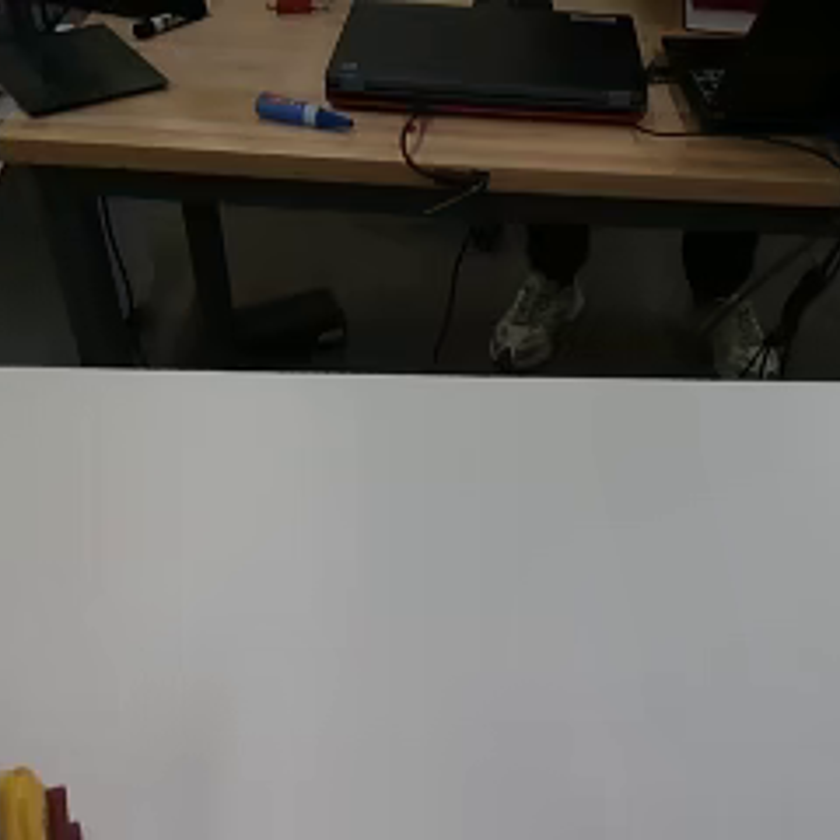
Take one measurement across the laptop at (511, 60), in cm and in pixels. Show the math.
True span ≈ 35.4 cm
Endpoints: (338, 51), (642, 68)
Apparent span = √((642 - 338)² + (68 - 51)²) = 304 px
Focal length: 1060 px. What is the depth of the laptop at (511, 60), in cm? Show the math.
Distance from the camera = focal length · true span / apparent span = 1060 · 35.4 / 304 = 123.4 cm
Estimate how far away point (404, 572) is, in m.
0.574
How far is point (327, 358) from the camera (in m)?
2.098
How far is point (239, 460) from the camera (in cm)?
62.9
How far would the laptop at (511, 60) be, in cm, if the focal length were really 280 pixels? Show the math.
Distance from the camera = focal length · true span / apparent span = 280 · 35.4 / 304 = 32.6 cm
